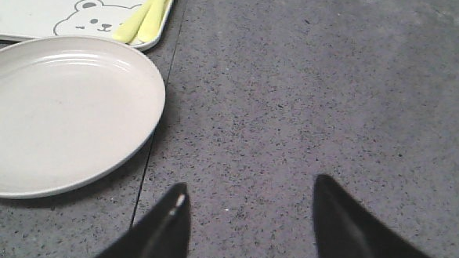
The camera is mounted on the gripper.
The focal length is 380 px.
Shifting the gripper to the camera's right: is that moving closer to the yellow fork @ (148, 5)?
No
If a pan meant to centre the yellow fork @ (148, 5) went the right way but far too far, which edge of the view would the yellow fork @ (148, 5) drift toward, left or right?
Right
